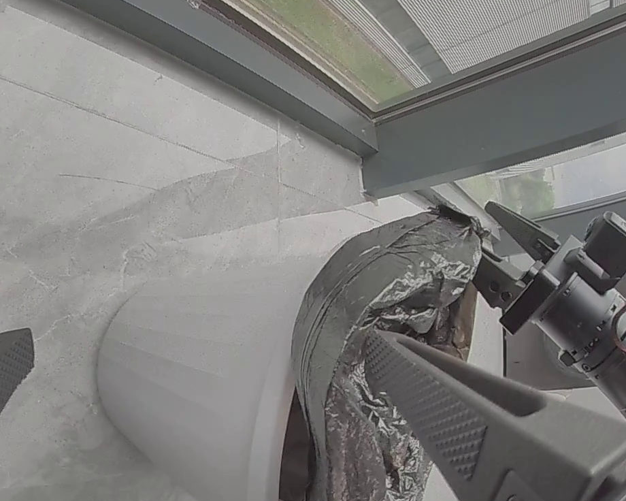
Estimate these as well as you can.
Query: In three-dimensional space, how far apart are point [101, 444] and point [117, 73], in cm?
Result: 38.5 cm
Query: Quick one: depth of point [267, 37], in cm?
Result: 45.1 cm
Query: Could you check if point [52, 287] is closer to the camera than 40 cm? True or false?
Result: True
